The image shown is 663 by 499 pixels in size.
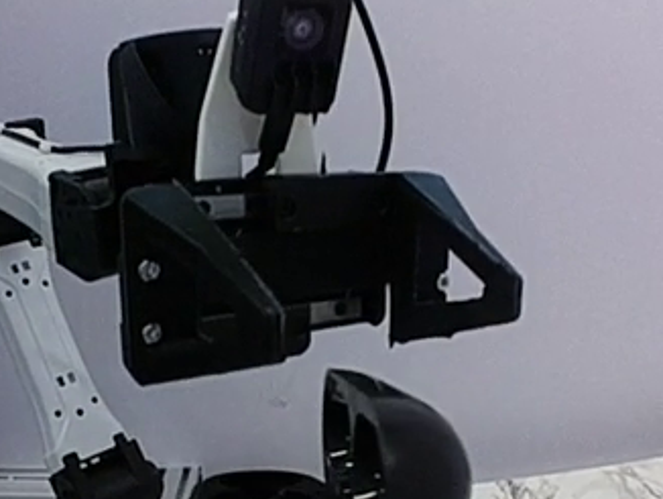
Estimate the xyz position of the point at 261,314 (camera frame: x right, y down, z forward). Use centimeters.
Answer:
(-1.8, 1.7, 17.9)

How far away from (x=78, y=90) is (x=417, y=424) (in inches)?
25.94

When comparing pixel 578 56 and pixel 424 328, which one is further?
pixel 578 56

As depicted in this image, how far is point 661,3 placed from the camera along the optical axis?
0.69m

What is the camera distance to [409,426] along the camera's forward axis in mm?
105

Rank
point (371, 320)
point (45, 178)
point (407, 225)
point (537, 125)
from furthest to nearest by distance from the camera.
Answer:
point (537, 125) → point (45, 178) → point (371, 320) → point (407, 225)

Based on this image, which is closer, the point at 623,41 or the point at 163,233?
the point at 163,233

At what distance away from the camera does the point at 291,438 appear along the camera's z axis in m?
0.79

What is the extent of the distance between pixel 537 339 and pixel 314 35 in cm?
60.5

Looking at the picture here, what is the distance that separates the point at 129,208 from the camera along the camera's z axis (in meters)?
0.22

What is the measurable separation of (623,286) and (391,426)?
73.0 cm

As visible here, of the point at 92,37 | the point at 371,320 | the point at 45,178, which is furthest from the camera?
the point at 92,37

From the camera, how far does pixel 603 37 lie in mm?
693

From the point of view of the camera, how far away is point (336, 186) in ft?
0.86

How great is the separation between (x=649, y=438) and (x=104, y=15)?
801 mm

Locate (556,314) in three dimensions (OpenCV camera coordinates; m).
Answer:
(0.253, 0.071, 0.759)

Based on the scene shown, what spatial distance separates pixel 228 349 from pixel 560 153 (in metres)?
0.60

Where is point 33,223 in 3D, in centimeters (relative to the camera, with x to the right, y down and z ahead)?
(-20.4, -1.9, 45.1)

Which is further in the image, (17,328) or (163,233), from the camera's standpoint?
(17,328)

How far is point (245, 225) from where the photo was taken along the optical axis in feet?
0.86

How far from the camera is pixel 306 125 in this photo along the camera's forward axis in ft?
0.89

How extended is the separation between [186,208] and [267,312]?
0.06 meters

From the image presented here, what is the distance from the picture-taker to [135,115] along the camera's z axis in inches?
12.82
